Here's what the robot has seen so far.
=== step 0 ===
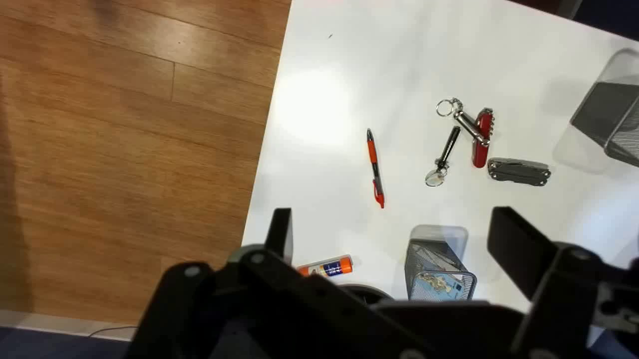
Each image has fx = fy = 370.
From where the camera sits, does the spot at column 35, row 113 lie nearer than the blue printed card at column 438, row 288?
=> No
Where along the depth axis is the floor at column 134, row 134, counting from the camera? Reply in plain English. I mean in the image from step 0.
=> The depth of the floor at column 134, row 134 is 142 centimetres.
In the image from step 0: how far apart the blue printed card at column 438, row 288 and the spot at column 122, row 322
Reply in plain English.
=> Measured in 3D, the distance from the blue printed card at column 438, row 288 to the spot at column 122, row 322 is 186 centimetres.
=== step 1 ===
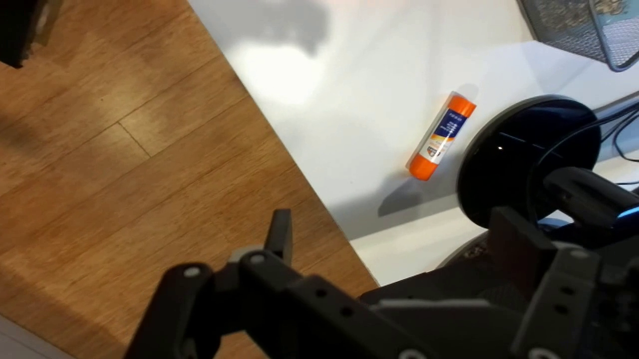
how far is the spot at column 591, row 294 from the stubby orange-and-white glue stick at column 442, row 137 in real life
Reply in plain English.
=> The actual distance between the stubby orange-and-white glue stick at column 442, row 137 and the spot at column 591, row 294 is close to 35 centimetres.
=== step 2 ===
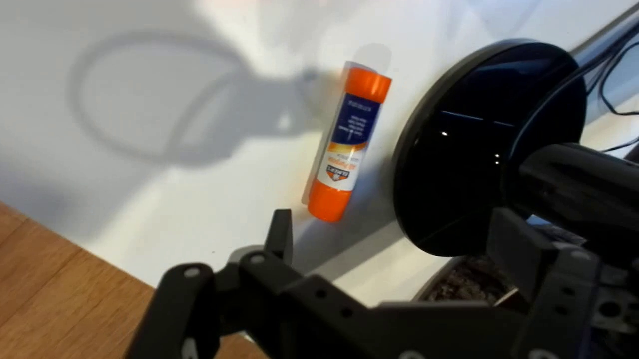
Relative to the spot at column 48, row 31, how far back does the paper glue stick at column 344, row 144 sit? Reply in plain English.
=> Relative to the spot at column 48, row 31, the paper glue stick at column 344, row 144 is further back by 7 centimetres.
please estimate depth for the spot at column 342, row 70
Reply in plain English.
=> The spot at column 342, row 70 has a depth from the camera of 24 centimetres.
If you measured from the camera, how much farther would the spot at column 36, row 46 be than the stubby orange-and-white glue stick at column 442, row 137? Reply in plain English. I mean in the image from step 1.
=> Compared with the stubby orange-and-white glue stick at column 442, row 137, the spot at column 36, row 46 is farther from the lens by 51 centimetres.
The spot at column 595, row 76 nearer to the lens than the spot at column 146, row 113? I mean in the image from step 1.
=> Yes
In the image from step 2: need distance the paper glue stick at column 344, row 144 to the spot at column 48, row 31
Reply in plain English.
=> The vector from the paper glue stick at column 344, row 144 to the spot at column 48, row 31 has a length of 17 centimetres.
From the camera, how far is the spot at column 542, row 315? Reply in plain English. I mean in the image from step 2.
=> The image puts the spot at column 542, row 315 at a depth of 8 centimetres.
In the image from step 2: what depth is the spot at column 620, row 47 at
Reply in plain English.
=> The image puts the spot at column 620, row 47 at a depth of 34 centimetres.
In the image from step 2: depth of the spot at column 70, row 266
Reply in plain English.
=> The spot at column 70, row 266 is at a depth of 98 centimetres.
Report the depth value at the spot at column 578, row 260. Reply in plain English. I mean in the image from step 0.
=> The distance between the lens and the spot at column 578, row 260 is 11 centimetres.
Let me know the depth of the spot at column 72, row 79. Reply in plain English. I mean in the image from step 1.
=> The range from the camera to the spot at column 72, row 79 is 100 centimetres.
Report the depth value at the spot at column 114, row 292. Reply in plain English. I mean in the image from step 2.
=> The spot at column 114, row 292 sits 107 centimetres from the camera.
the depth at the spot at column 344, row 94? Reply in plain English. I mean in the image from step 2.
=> The spot at column 344, row 94 appears at a camera distance of 24 centimetres.
